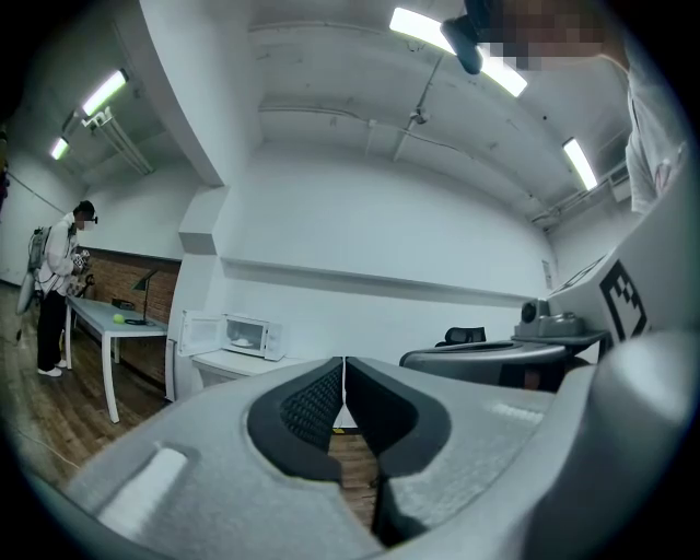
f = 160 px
- direct distance the microwave near (248, 336)–the surface at (496, 305) (feet): 9.2
- closer to camera (the microwave near (248, 336) vs the surface at (496, 305)): microwave near (248, 336)
- the surface at (260, 218) camera depth (feet): 4.7
- closer one (the surface at (268, 308), the surface at (443, 176)): surface at (268, 308)
- spatial distance the surface at (260, 218) to the surface at (455, 241) (feet): 6.8
- the surface at (455, 241) camera depth (feet): 5.5
- the surface at (238, 286) z distance from camera (feet): 4.6
